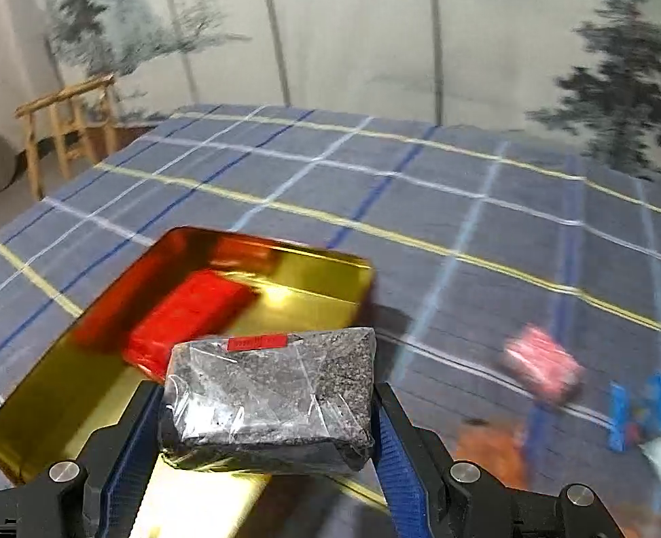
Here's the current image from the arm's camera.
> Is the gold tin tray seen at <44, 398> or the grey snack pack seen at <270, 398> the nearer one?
grey snack pack
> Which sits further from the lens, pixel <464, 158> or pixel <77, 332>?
pixel <464, 158>
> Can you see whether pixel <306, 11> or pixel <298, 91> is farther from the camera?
pixel <298, 91>
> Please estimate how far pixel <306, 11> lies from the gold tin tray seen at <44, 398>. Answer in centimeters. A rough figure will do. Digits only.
117
